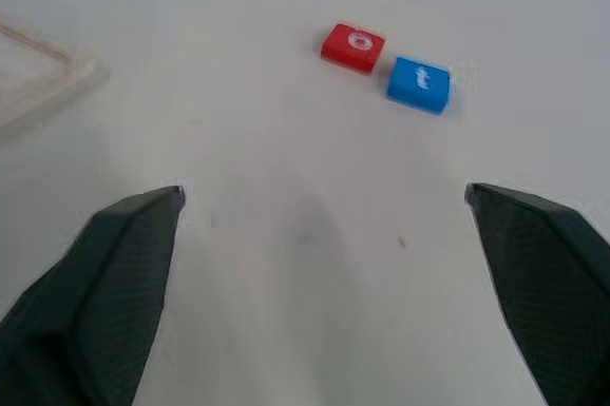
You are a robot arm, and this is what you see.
1. How wide does the red block measure (m)? Round it. Leave out the unit.
0.03
2. How far away from the viewer does the red block sit (m)? Round it. Leave out the unit.
0.25
